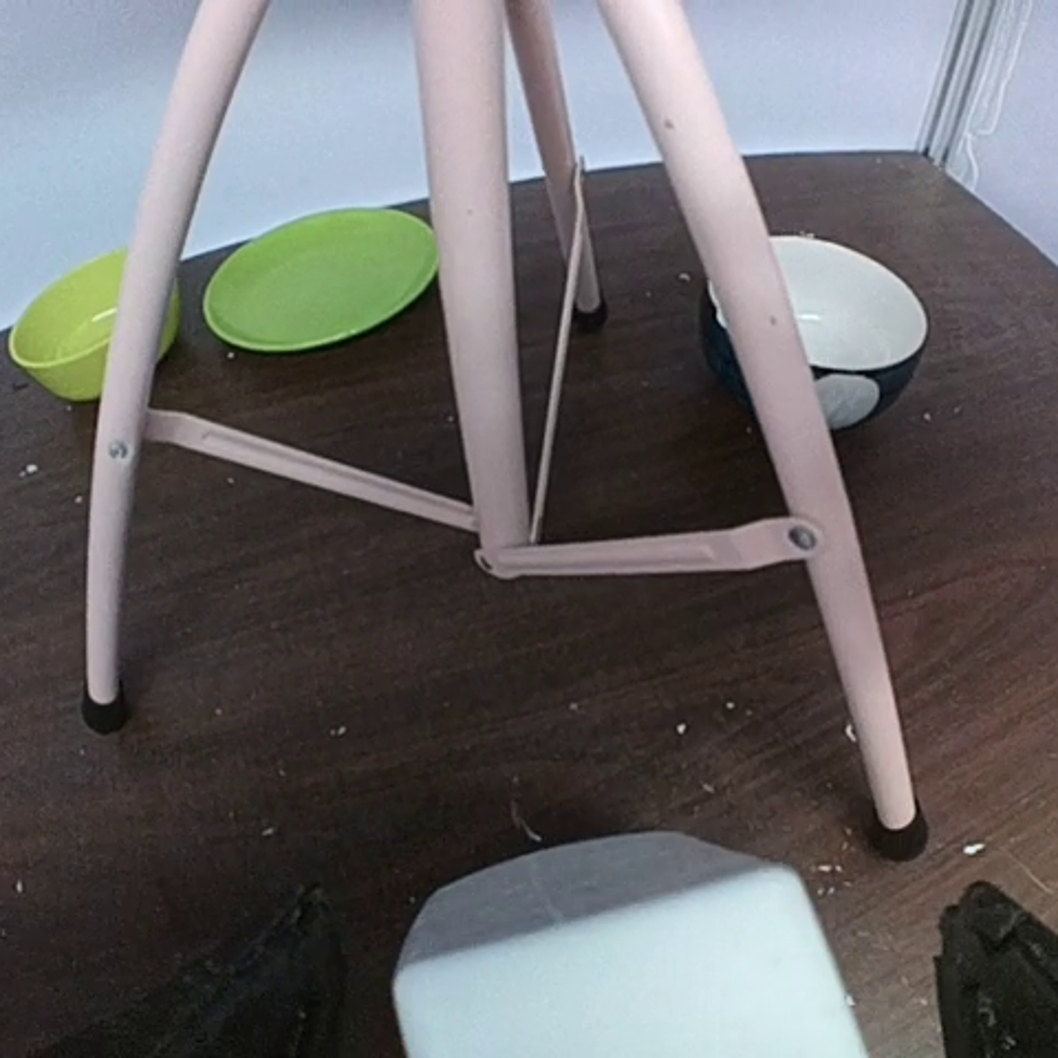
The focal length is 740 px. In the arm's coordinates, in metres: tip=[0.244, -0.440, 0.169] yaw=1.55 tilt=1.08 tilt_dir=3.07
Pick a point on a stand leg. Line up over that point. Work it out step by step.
Stand leg: at (225, 27)
Going straight down, the gripper lands at: (599, 993)
Offset right in the picture ≈ -0.085 m
Offset up in the picture ≈ 0.121 m
Picture right, in the arm's axes = (cos(yaw), sin(yaw)) = (cos(1.55), sin(1.55)) = (0.021, 1.000)
Picture up, in the arm's axes = (-sin(yaw), cos(yaw)) = (-1.000, 0.021)
Move = offset right × picture right + offset up × picture up = -0.085 × (0.021, 1.000) + 0.121 × (-1.000, 0.021) = (-0.123, -0.082) m
Target = tip + move = (0.244, -0.440) + (-0.123, -0.082) = (0.121, -0.522) m
Distance to move = √((-0.123)² + (-0.082)²) = 0.148 m
Lined up before moving (within 0.02 m)? 0.148 ≥ 0.02, so no
